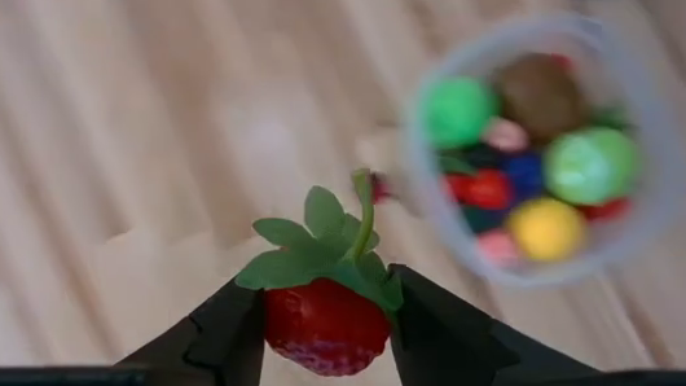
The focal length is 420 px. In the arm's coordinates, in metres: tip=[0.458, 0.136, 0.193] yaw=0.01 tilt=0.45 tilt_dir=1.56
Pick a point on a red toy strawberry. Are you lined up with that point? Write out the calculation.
Red toy strawberry: pixel (322, 327)
Going straight down, the gripper lands at: (334, 287)
Gap right in the picture ≈ -0.004 m
Gap up in the picture ≈ -0.007 m
Picture right, in the arm's axes = (cos(yaw), sin(yaw)) = (cos(0.01), sin(0.01)) = (1.000, 0.010)
Picture up, in the arm's axes = (-sin(yaw), cos(yaw)) = (-0.010, 1.000)
Move = gap right × picture right + gap up × picture up = -0.004 × (1.000, 0.010) + (-0.007) × (-0.010, 1.000) = (-0.004, -0.007) m
Target = tip + move = (0.458, 0.136) + (-0.004, -0.007) = (0.454, 0.129) m
Distance to move = √((-0.004)² + (-0.007)²) = 0.008 m
Lined up (within 0.02 m)? 0.008 < 0.02, so yes
